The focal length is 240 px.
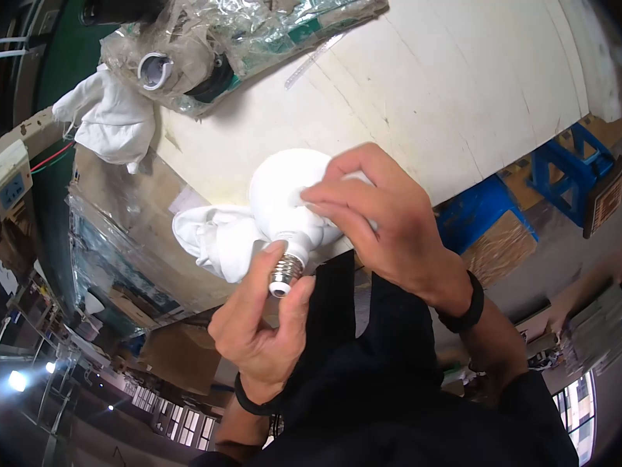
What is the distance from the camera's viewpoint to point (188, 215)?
0.27m

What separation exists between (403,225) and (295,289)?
0.09 metres

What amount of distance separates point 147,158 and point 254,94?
0.18m

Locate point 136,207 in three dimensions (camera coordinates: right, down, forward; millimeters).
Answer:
(-284, -40, 311)

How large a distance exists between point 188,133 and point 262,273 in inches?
7.21

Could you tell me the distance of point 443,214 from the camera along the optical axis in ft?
1.98

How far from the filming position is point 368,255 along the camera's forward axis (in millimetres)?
182

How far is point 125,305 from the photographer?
1.815 ft

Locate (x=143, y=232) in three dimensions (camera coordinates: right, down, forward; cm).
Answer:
(-29.7, -0.1, 34.9)

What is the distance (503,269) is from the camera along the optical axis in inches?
22.33

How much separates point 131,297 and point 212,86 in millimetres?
622

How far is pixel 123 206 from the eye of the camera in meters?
0.32

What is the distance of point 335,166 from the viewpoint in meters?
0.18

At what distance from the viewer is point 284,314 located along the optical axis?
0.17 meters

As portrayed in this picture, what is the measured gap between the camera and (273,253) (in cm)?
16.8

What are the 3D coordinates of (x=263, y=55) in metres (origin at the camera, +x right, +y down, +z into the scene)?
(-0.039, -0.146, 0.153)
